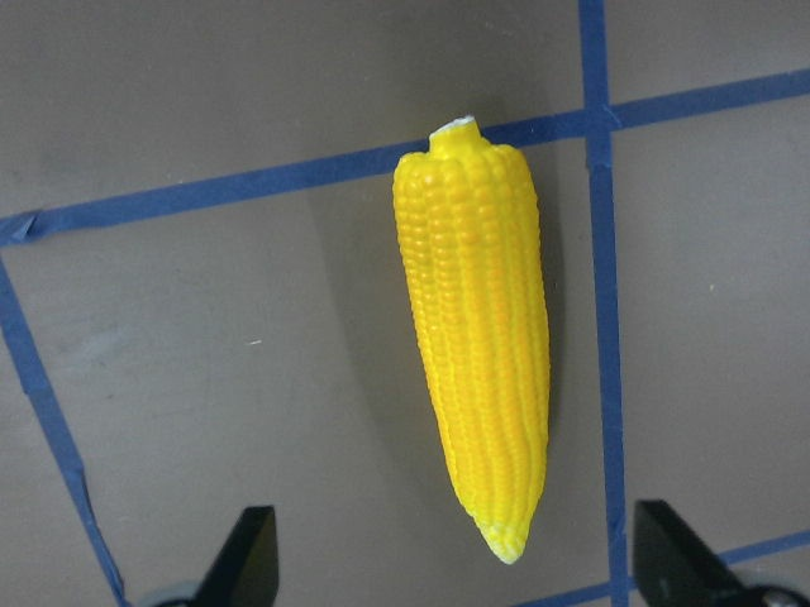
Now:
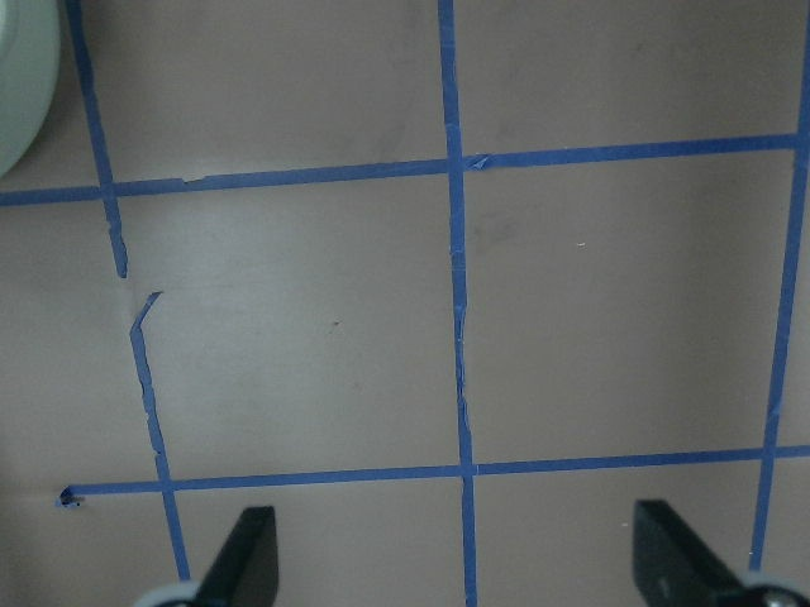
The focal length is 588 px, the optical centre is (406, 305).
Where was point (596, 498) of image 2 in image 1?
out of view
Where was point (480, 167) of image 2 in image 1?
[23, 238]
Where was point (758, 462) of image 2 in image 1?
[611, 602]
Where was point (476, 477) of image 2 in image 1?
out of view
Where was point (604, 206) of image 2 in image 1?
[279, 276]
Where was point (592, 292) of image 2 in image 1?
[297, 415]
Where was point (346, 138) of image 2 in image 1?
out of view
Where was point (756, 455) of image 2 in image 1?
[606, 595]
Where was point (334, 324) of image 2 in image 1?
out of view
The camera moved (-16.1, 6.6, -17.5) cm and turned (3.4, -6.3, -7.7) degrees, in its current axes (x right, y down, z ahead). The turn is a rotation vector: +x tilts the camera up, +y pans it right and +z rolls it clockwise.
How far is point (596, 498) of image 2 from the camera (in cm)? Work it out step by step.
In image 1: out of view, so can't triangulate
Depth by eye ≈ 47.4 cm
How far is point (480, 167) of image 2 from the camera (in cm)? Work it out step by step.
In image 1: (23, 238)
Lens distortion: small
Corrected for the turn = (23, 238) rotated by (-3.4, 6.3, 7.7) degrees = (120, 233)
Parallax in x = 120 - 480 = -360 px
Pixels from centre = 120 - 406 = -286 px
Depth = (focal length * move right - pixels from centre * move ahead) / parallax = (588 * (-16.1) - (-286) * (-17.5)) / (-360) = (-9466.8 - 5005) / (-360) = -14471.8 / (-360) = 40.2 cm
